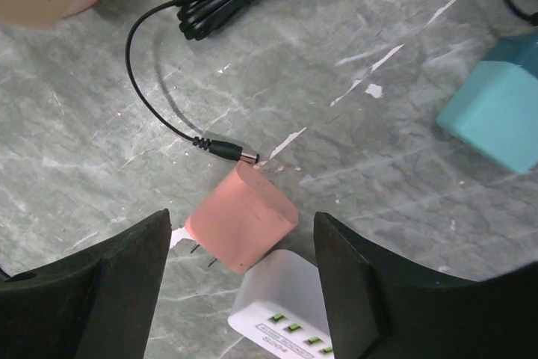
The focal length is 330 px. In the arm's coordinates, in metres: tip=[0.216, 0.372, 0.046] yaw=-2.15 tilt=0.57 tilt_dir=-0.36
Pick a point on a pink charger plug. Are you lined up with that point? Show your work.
Pink charger plug: at (246, 216)
Spot straight below the gripper: (245, 212)
Error right in the picture: about 0.000 m
Error up in the picture: about -0.002 m
Picture right, in the arm's axes = (cos(yaw), sin(yaw)) = (cos(-2.15), sin(-2.15)) = (-0.547, -0.837)
Picture up, in the arm's axes = (-sin(yaw), cos(yaw)) = (0.837, -0.547)
Move = error right * picture right + error up * picture up = 0.000 * (-0.547, -0.837) + (-0.002) * (0.837, -0.547) = (-0.002, 0.001) m
New position = tip + move = (0.216, 0.372) + (-0.002, 0.001) = (0.214, 0.373) m
Distance to move = sqrt((-0.002)^2 + 0.001^2) = 0.002 m
Lined up (within 0.02 m)? 0.002 < 0.02, so yes
